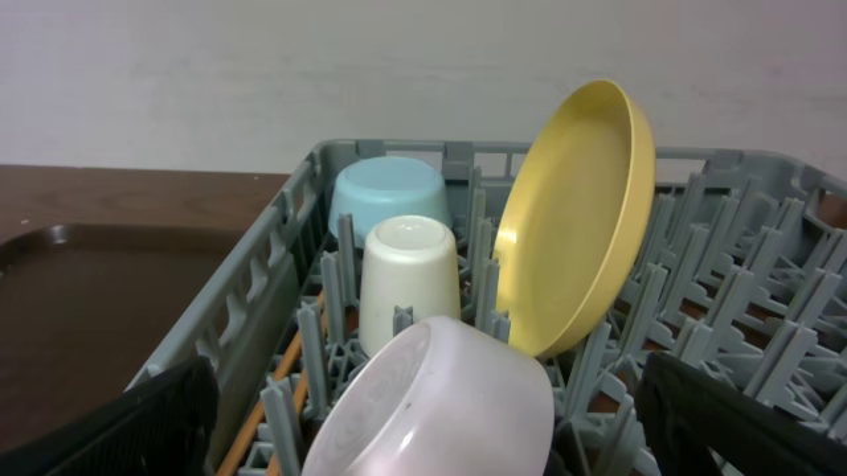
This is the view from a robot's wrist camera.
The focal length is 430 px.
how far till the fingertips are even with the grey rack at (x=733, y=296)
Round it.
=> ~0.17 metres.
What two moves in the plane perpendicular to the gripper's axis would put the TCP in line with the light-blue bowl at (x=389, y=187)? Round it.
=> Left: 0.03 metres; down: 0.04 metres.
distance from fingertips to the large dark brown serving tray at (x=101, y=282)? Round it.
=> ~0.43 metres.
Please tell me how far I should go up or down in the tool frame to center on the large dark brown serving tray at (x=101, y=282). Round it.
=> Down: 0.14 metres.
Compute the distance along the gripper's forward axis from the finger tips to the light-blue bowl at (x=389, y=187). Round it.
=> ~0.28 metres.
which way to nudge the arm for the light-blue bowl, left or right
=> Left.
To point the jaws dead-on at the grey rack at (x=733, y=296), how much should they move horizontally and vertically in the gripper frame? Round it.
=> Right: 0.21 metres; down: 0.08 metres.
